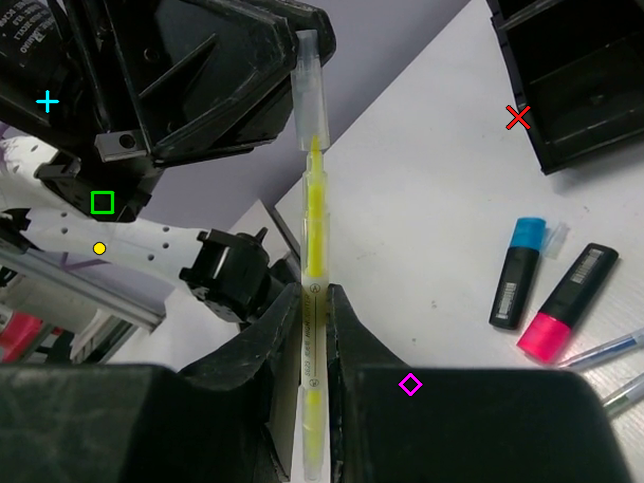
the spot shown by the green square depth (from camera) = 29 cm
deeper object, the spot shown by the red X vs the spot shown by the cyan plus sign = the spot shown by the red X
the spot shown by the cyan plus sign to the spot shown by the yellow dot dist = 26 cm
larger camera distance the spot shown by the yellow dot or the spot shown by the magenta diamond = the spot shown by the yellow dot
